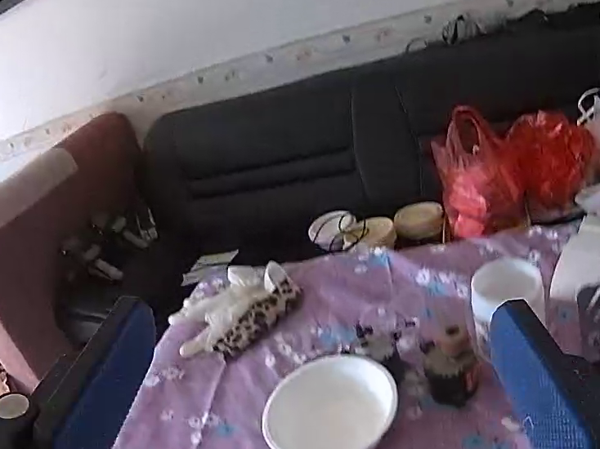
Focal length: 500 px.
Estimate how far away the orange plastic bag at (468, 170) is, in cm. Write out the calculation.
Physical span ≈ 19.2 cm
Edge pixels: (441, 178), (511, 160)
Span in pixels = sqrt((511 - 441)^2 + (178 - 160)^2) = 72 px
Distance from the camera = focal length * physical span / span in pixels = 500 * 19.2 / 72 = 133.3 cm
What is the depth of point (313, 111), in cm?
168.3
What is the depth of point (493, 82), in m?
1.488
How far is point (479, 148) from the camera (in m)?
1.209
